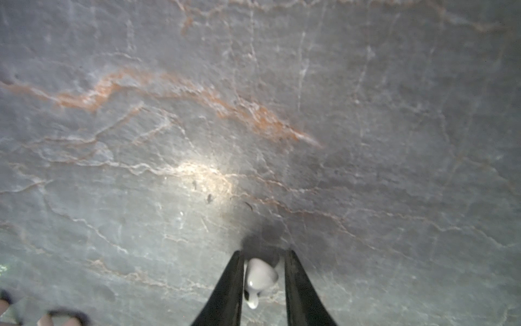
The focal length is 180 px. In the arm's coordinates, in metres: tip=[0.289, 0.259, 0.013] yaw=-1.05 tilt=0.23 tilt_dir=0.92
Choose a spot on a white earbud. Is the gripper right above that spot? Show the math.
White earbud: at (261, 276)
Where the gripper would land: (262, 262)
Gap right in the picture: about 0.000 m
Gap up in the picture: about -0.001 m
Picture right, in the arm's axes = (cos(yaw), sin(yaw)) = (cos(-1.05), sin(-1.05)) = (0.498, -0.867)
Picture up, in the arm's axes = (-sin(yaw), cos(yaw)) = (0.867, 0.498)
Move = gap right * picture right + gap up * picture up = 0.000 * (0.498, -0.867) + (-0.001) * (0.867, 0.498) = (-0.001, 0.000) m
Goal = tip + move = (0.289, 0.259) + (-0.001, 0.000) = (0.288, 0.259) m
Distance to move = sqrt((-0.001)^2 + 0.000^2) = 0.001 m
Lined up (within 0.02 m)? 0.001 < 0.02, so yes
